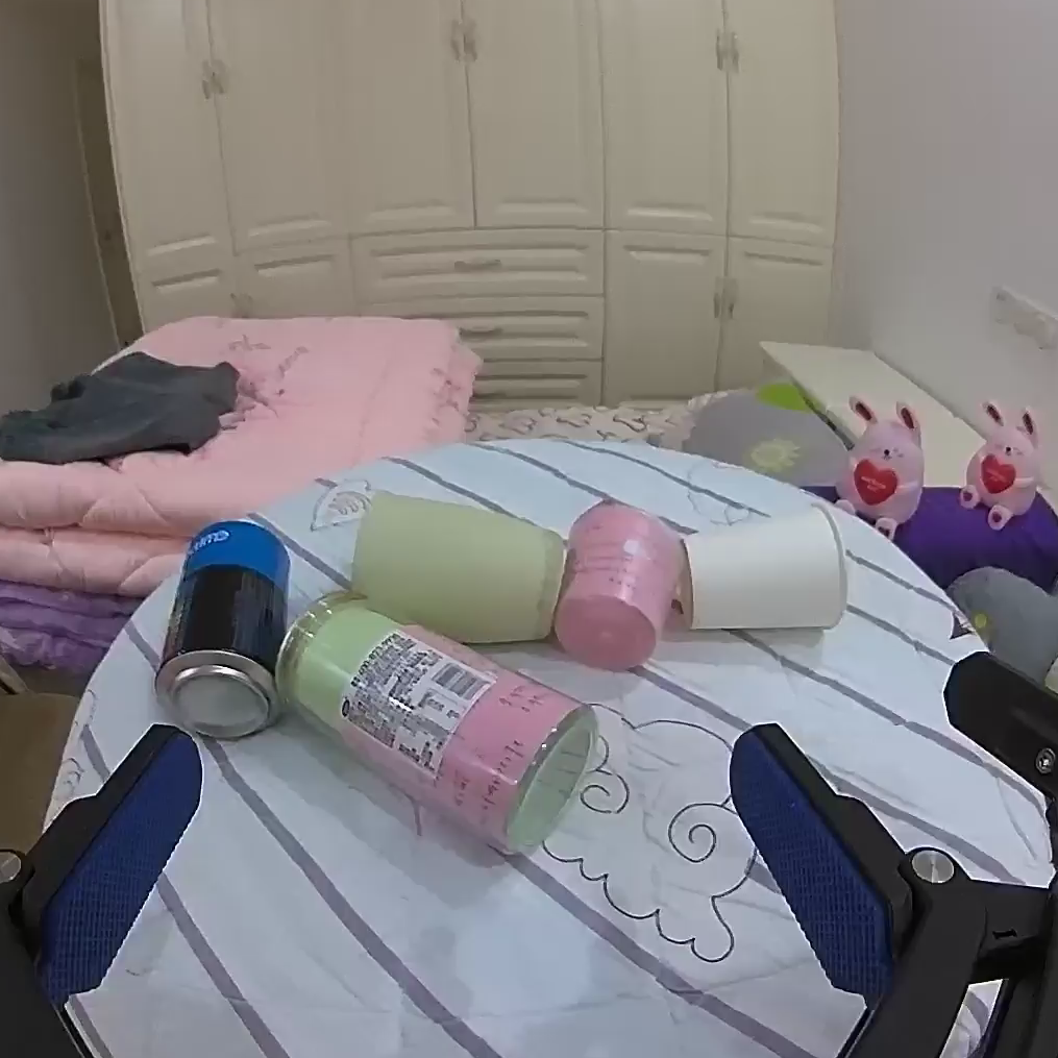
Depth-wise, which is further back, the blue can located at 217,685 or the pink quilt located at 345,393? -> the pink quilt
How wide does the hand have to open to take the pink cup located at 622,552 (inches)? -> 2.3 inches
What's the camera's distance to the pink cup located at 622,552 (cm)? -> 32.3 centimetres
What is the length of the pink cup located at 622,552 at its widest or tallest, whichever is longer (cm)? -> 8.6 centimetres
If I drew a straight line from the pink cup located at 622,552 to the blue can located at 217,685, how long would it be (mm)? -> 211 millimetres
